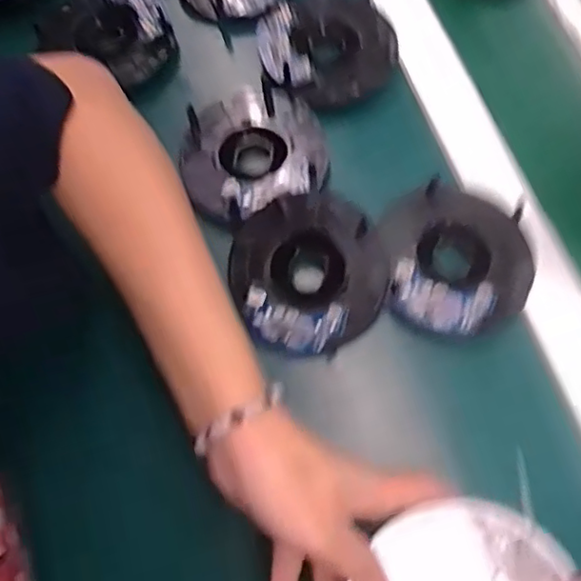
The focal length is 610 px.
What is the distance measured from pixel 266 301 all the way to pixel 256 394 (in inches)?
5.06

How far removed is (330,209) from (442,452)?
0.167m

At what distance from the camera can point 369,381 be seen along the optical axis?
390 millimetres

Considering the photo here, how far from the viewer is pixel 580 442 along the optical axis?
13.86 inches

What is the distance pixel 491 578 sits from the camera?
29.3cm

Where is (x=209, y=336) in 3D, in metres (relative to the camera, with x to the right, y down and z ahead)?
(-0.037, 0.021, 0.279)

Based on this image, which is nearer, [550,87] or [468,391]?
[468,391]

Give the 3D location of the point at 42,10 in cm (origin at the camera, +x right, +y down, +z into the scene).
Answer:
(-19.6, -22.2, 48.2)

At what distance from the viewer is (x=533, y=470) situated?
359 mm

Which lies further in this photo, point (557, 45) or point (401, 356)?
point (557, 45)

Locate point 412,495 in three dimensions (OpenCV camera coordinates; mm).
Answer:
(59, 98, 294)

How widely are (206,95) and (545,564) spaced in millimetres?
370

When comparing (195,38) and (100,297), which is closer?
(100,297)

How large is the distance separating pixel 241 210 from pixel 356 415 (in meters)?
0.154

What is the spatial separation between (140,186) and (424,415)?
0.718ft

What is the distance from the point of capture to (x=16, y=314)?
35.8cm

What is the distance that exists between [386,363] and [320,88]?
0.207 meters

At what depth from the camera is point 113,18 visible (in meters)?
0.479

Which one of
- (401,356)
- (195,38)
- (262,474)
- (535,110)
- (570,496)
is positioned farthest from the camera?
(535,110)

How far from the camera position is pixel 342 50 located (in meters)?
0.472

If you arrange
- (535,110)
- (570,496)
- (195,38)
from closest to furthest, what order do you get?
1. (570,496)
2. (195,38)
3. (535,110)

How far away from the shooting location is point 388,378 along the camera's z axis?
1.278 ft

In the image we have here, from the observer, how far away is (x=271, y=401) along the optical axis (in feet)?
0.911
